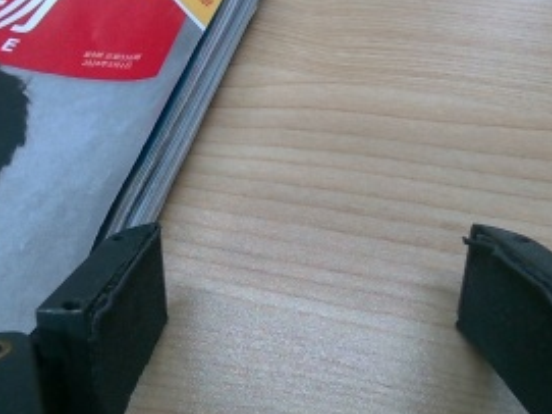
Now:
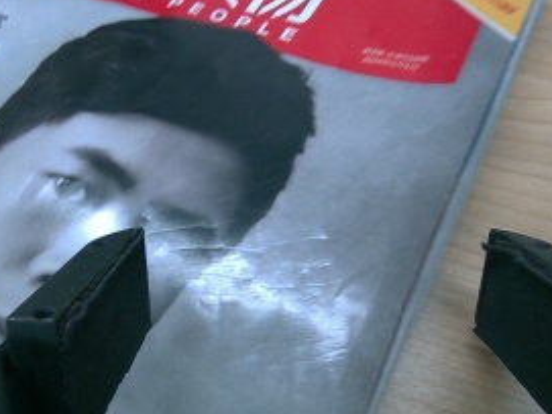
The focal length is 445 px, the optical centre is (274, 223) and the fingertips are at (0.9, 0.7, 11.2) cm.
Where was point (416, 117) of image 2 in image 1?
[121, 113]
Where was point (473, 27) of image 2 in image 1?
[180, 22]
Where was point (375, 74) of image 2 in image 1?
[92, 76]
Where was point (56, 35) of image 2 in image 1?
out of view
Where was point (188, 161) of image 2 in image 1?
out of view
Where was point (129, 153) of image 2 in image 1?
out of view
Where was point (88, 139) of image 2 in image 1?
out of view
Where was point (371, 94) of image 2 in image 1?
[85, 97]
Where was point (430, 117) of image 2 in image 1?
[132, 112]
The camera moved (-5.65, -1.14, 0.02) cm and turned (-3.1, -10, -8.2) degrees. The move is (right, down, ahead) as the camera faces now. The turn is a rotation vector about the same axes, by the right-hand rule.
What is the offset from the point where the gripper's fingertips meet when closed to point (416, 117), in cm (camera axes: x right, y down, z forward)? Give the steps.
In image 1: (121, 113)
Lens distortion: small
With the camera's turn undone = (121, 113) rotated by (3.1, 10, 8.2) degrees = (220, 77)
Shift in x = 220 - 416 = -196 px
Pixels from centre = 220 - 274 = -54 px
Depth = (focal length × move right - pixels from centre × move ahead) / shift = (445 × (-5.65) - (-54) × 0.02) / (-196) = (-2514.25 - (-1.08)) / (-196) = -2513.17 / (-196) = 12.8 cm
Right of the camera = (x - centre x) × depth / focal length = (416 - 274) × 12.8 / 445 = 4.1 cm
Down from the camera = (y - centre y) × depth / focal length = (117 - 223) × 12.8 / 445 = -3.0 cm
From the fingertips = (right, down, depth) - fingertips = (4.1, -3.0, 12.8) - (0.9, 0.7, 11.2) = (3.2, -3.7, 1.6) cm
Is that point where the fingertips would close? no
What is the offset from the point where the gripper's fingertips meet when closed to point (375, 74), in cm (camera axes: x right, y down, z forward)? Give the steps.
In image 1: (92, 76)
Lens distortion: small
With the camera's turn undone = (92, 76) rotated by (3.1, 10, 8.2) degrees = (198, 38)
Shift in x = 198 - 375 = -177 px
Pixels from centre = 198 - 274 = -76 px
Depth = (focal length × move right - pixels from centre × move ahead) / shift = (445 × (-5.65) - (-76) × 0.02) / (-177) = (-2514.25 - (-1.52)) / (-177) = -2512.73 / (-177) = 14.2 cm
Right of the camera = (x - centre x) × depth / focal length = (375 - 274) × 14.2 / 445 = 3.2 cm
Down from the camera = (y - centre y) × depth / focal length = (74 - 223) × 14.2 / 445 = -4.8 cm
From the fingertips = (right, down, depth) - fingertips = (3.2, -4.8, 14.2) - (0.9, 0.7, 11.2) = (2.3, -5.5, 3.0) cm
Is that point where the fingertips would close? no
